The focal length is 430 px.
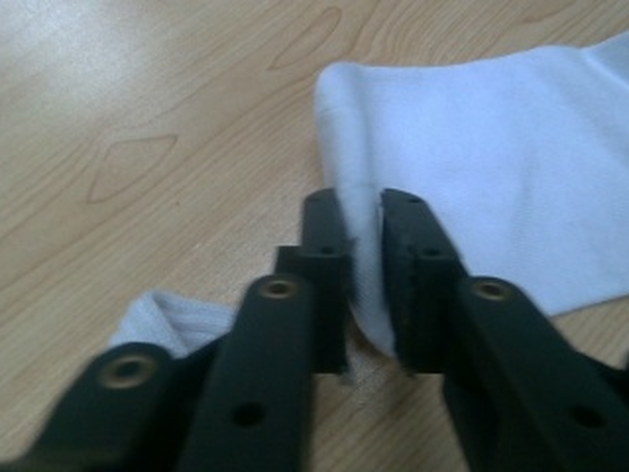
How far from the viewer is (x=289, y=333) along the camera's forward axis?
64 millimetres

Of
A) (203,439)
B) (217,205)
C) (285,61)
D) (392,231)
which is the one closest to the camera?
(203,439)

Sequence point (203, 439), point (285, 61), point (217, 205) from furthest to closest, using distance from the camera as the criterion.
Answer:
point (285, 61) > point (217, 205) > point (203, 439)

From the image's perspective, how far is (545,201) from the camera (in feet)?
0.347

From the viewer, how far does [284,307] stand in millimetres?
70

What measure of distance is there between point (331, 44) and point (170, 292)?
0.095 metres

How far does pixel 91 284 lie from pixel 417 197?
8.6 cm

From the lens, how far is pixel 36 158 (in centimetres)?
12.9

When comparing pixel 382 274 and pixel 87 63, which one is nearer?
pixel 382 274

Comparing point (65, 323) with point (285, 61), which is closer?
point (65, 323)

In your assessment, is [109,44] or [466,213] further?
[109,44]

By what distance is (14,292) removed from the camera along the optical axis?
11.3 cm

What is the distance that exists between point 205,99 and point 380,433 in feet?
0.355

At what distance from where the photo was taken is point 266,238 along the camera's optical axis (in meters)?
0.116

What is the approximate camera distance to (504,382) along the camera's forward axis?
55mm

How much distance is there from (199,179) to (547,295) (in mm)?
96

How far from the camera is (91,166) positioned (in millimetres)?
127

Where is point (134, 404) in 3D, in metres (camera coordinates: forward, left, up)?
(0.055, 0.023, -0.021)

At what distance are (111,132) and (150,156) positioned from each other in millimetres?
16

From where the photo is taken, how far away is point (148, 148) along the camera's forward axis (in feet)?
0.422

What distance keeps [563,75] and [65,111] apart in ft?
0.508

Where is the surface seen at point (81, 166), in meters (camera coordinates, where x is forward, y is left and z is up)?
(0.127, 0.068, 0.021)

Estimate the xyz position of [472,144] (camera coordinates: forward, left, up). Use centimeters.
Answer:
(11.6, -4.4, 2.5)
